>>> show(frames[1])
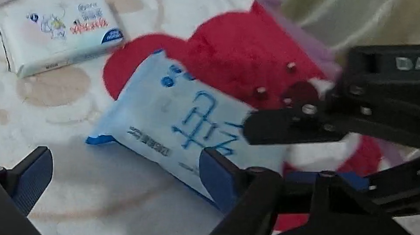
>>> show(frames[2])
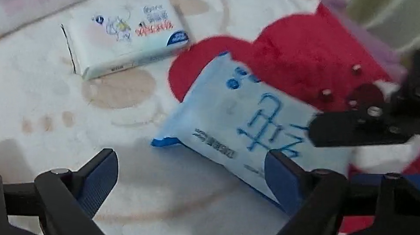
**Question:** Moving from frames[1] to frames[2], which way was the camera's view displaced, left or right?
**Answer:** left

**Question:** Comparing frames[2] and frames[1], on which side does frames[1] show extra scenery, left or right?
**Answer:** right

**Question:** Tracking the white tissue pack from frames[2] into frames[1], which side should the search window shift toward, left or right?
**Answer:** left

